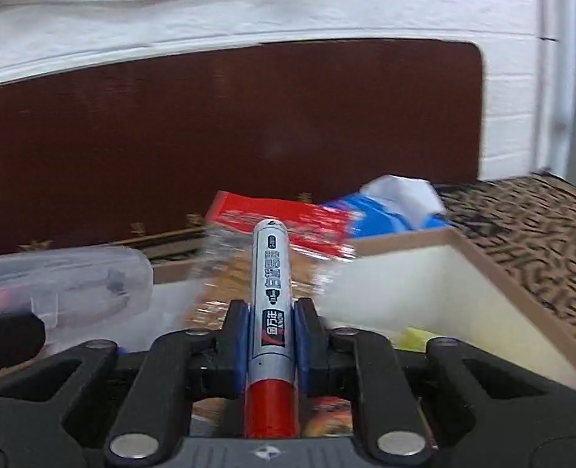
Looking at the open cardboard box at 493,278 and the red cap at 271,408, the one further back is the open cardboard box.
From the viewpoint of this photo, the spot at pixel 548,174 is 0.71 m away.
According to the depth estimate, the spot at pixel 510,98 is 0.70 m from the camera.
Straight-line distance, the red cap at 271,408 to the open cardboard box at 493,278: 0.24 m.
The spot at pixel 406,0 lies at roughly 0.57 m from the camera.
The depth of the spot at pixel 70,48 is 0.45 m.
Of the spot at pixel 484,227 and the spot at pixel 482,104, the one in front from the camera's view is the spot at pixel 484,227.
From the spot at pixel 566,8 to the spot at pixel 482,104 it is 0.30 m.
